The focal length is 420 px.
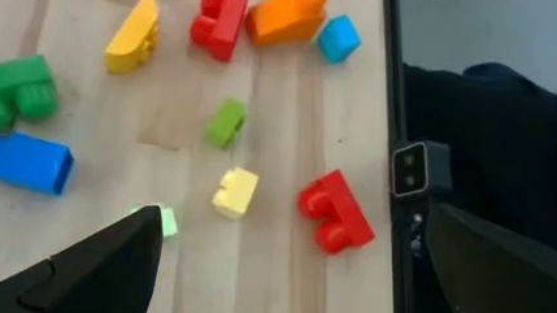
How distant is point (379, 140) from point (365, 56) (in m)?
0.090

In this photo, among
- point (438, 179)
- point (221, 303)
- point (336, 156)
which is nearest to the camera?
point (221, 303)

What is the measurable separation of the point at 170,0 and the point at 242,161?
0.529 ft

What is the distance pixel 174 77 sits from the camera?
35.6cm

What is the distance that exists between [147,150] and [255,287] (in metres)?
0.138

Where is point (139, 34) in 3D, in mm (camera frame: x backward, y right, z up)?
(-321, -109, 95)

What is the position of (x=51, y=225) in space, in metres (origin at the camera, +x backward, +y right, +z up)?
(-0.295, -0.163, -0.049)

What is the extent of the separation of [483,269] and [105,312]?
0.074 metres

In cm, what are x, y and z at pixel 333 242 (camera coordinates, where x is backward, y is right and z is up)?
(-33.7, 4.3, -6.8)

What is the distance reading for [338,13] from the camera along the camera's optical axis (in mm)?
433

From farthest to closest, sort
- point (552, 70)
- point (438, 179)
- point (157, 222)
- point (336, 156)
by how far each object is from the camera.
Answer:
point (552, 70) → point (336, 156) → point (438, 179) → point (157, 222)

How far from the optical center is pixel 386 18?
1.482 feet

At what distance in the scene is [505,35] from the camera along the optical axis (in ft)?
5.818

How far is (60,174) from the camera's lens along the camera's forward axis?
281 mm

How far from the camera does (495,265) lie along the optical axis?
0.271 ft

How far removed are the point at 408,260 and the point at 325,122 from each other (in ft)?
0.472

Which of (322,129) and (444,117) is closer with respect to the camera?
(322,129)

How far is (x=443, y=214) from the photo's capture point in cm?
10.2

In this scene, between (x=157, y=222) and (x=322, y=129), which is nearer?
(x=157, y=222)

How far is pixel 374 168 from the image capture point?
397mm

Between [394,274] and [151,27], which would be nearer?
[151,27]

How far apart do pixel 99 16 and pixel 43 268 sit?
13.00 inches

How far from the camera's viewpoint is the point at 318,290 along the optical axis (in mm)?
348
